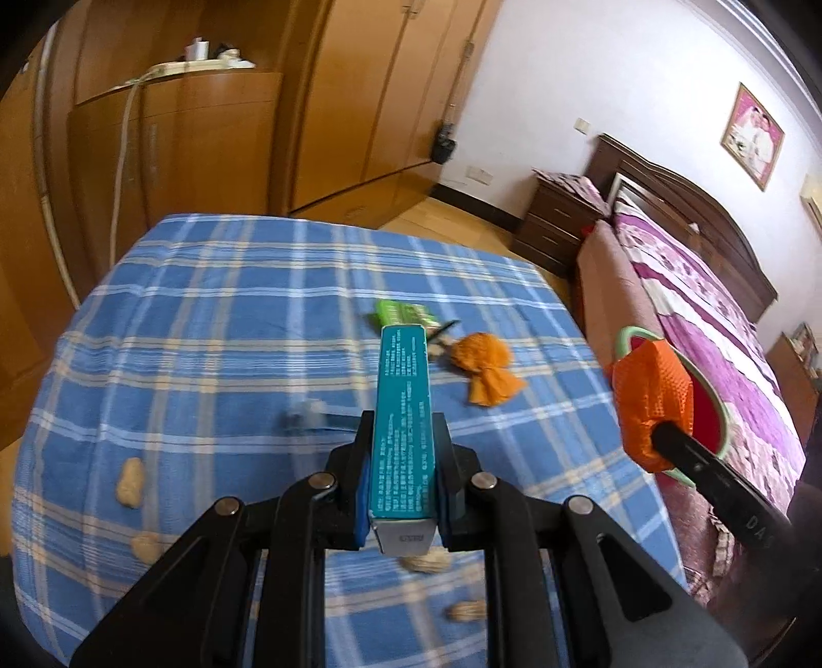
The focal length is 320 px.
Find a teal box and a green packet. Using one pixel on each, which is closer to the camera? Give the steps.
Teal box: pixel (400, 502), depth ≈ 8.0 cm
Green packet: pixel (392, 312), depth ≈ 27.6 cm
Comparison: 8.0 < 27.6
Closer: teal box
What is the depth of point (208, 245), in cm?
29.5
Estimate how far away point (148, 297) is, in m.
0.221
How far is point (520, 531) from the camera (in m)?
0.057
